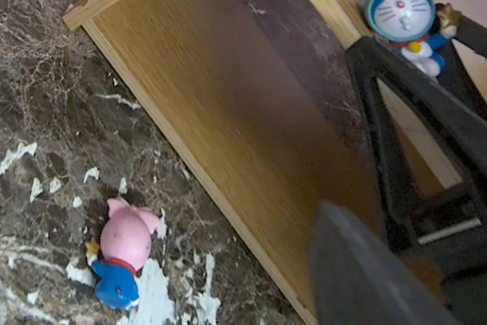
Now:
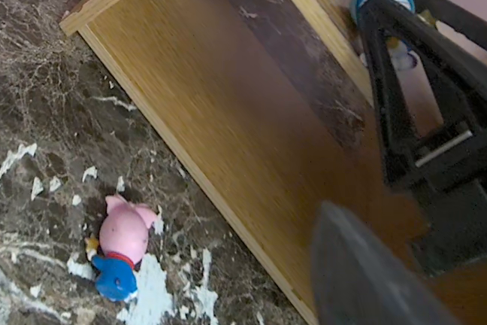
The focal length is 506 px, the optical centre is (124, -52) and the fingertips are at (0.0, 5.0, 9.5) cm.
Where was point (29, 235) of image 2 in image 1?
[27, 239]
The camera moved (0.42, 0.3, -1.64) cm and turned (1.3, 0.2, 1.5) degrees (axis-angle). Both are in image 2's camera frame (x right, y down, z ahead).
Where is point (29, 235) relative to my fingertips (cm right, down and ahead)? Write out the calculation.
Match in image 1: (27, 239)
Lens distortion: small
Corrected for the turn = (27, 239) rotated by (-1.3, -0.2, -1.5) degrees = (32, 257)
Shift in y = 257 - 235 = 22 px
Pixels from centre = 257 - (-52) = 309 px
Depth = (focal length * move down - pixels from centre * move ahead) / shift = (506 * 0.3 - 309 * (-1.64)) / 22 = (151.8 - (-506.76)) / 22 = 658.56 / 22 = 29.9 cm
Right of the camera: about -5.6 cm
Down from the camera: about 15.8 cm
Offset = (right, down, depth) - fingertips = (-5.6, 15.8, 29.9) - (0.0, 5.0, 9.5) = (-5.6, 10.8, 20.4) cm
If I closed now, would that point be between the fingertips? no
